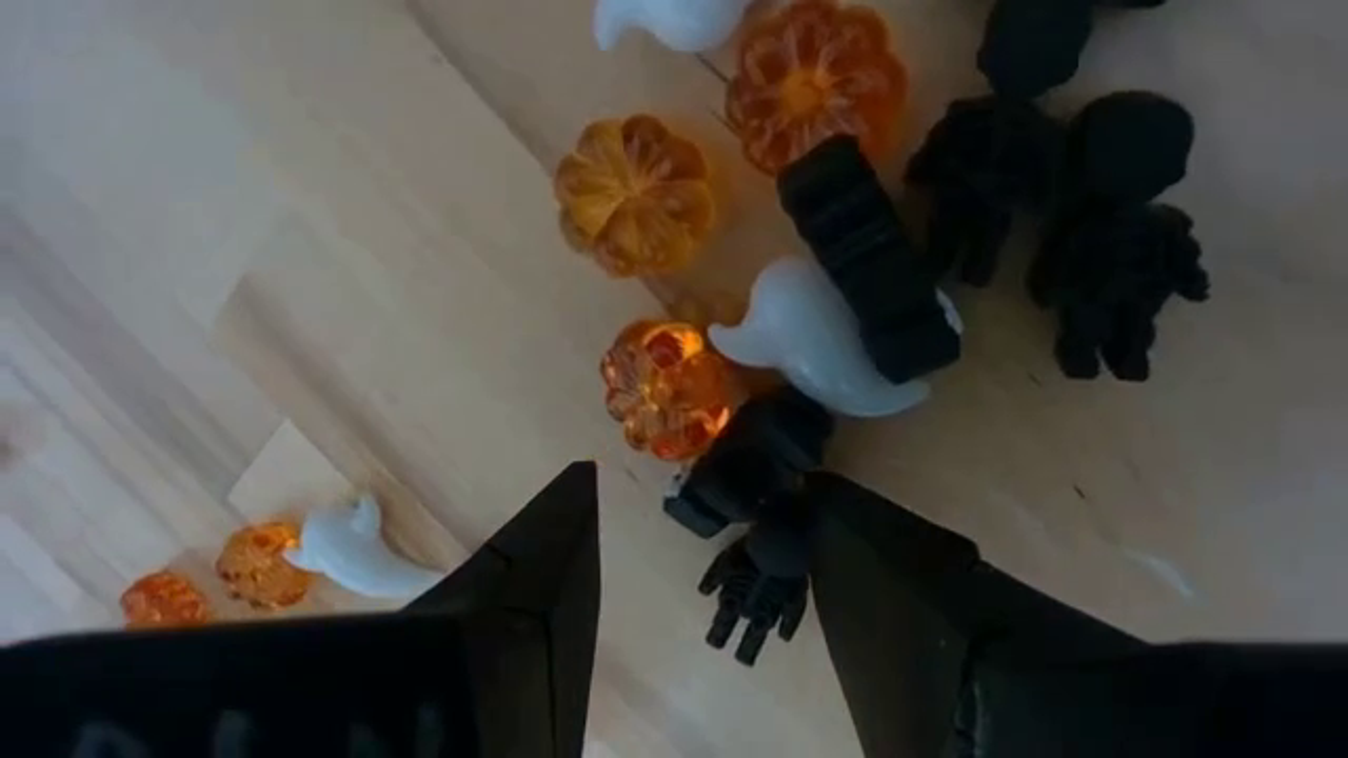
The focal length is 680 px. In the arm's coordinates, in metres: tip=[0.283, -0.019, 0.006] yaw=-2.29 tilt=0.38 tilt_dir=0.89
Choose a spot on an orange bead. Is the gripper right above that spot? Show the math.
Orange bead: pixel (822, 76)
Where the gripper would land: (741, 504)
Gap right in the picture ≈ 0.008 m
Gap up in the picture ≈ 0.062 m
Picture right, in the arm's axes = (cos(yaw), sin(yaw)) = (cos(-2.29), sin(-2.29)) = (-0.659, -0.752)
Picture up, in the arm's axes = (-sin(yaw), cos(yaw)) = (0.752, -0.659)
Move = gap right × picture right + gap up × picture up = 0.008 × (-0.659, -0.752) + 0.062 × (0.752, -0.659) = (0.041, -0.047) m
New position = tip + move = (0.283, -0.019) + (0.041, -0.047) = (0.324, -0.066) m
Distance to move = √(0.041² + (-0.047)²) = 0.062 m
Lined up (within 0.02 m)? 0.062 ≥ 0.02, so no
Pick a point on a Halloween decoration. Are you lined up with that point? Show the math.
Halloween decoration: pixel (670, 386)
Where the gripper would land: (741, 504)
Gap right in the picture ≈ -0.012 m
Gap up in the picture ≈ 0.018 m
Picture right, in the arm's axes = (cos(yaw), sin(yaw)) = (cos(-2.29), sin(-2.29)) = (-0.659, -0.752)
Picture up, in the arm's axes = (-sin(yaw), cos(yaw)) = (0.752, -0.659)
Move = gap right × picture right + gap up × picture up = -0.012 × (-0.659, -0.752) + 0.018 × (0.752, -0.659) = (0.021, -0.003) m
New position = tip + move = (0.283, -0.019) + (0.021, -0.003) = (0.304, -0.022) m
Distance to move = √(0.021² + (-0.003)²) = 0.021 m
Lined up (within 0.02 m)? 0.021 ≥ 0.02, so no
